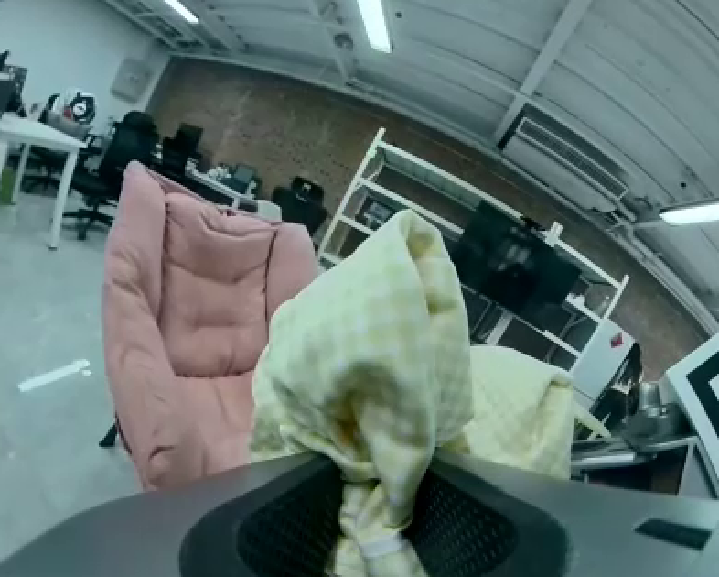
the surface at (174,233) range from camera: 65.3 cm
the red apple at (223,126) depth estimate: not visible
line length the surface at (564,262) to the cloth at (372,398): 284.9 cm
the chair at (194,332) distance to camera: 69.0 cm
